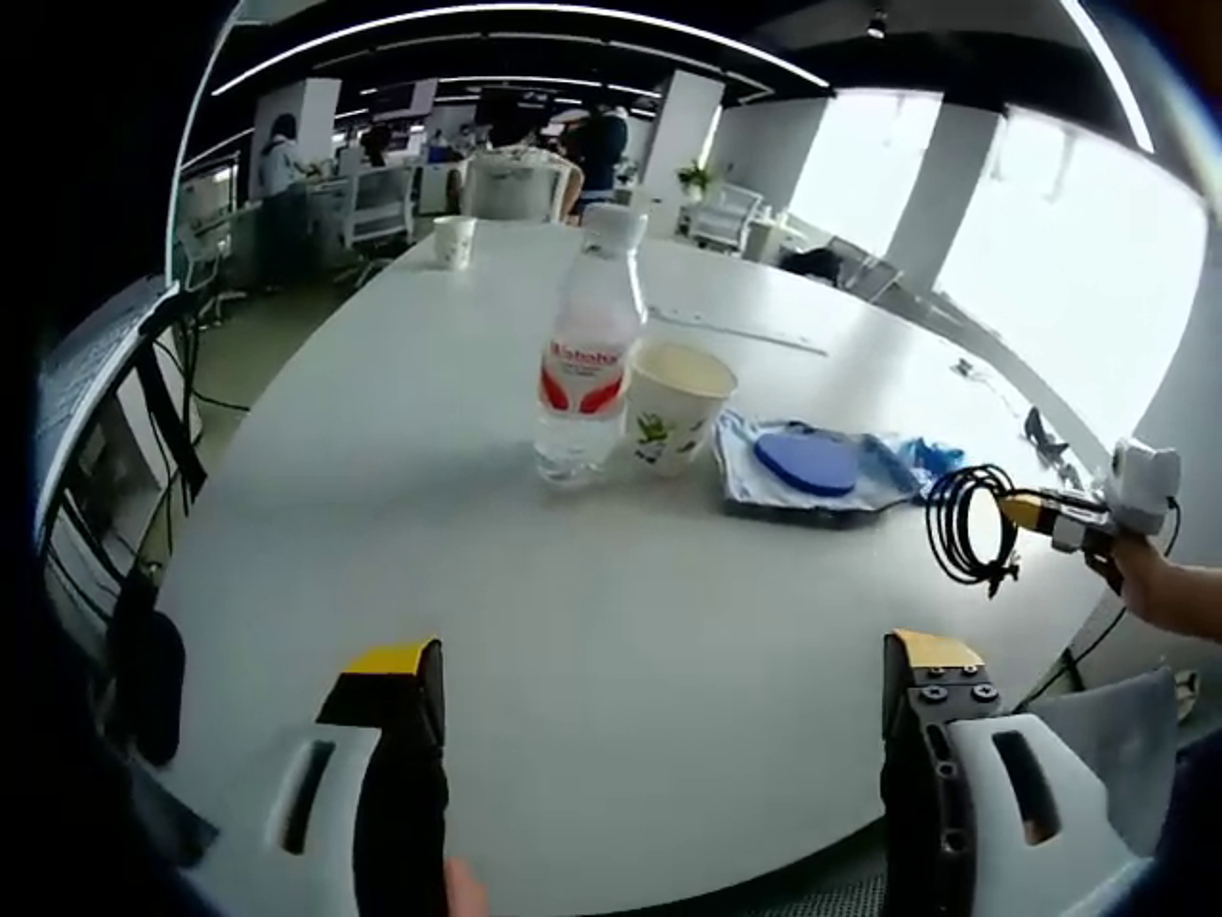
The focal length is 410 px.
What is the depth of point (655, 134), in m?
3.722
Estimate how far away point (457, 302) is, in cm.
44.6
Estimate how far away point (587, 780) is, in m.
0.143
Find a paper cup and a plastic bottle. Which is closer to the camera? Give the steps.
Paper cup: at (451, 230), depth ≈ 48.6 cm
Plastic bottle: at (600, 319), depth ≈ 19.2 cm
Depths: 19.2 < 48.6
Answer: plastic bottle
